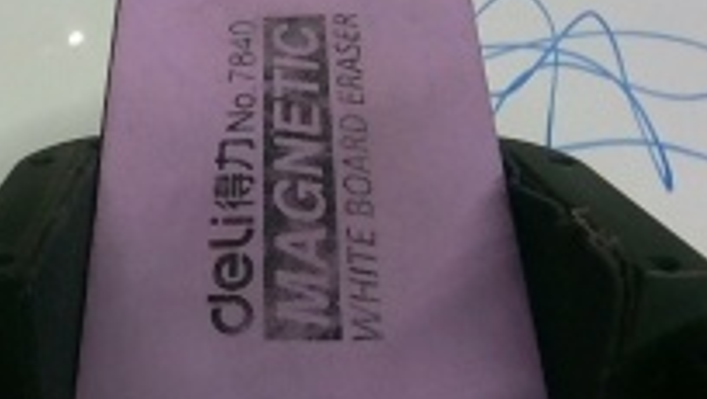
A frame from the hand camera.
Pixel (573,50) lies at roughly 25 cm from the camera.
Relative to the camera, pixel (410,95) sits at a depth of 9 cm.
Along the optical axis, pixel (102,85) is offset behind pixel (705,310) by 13 cm.
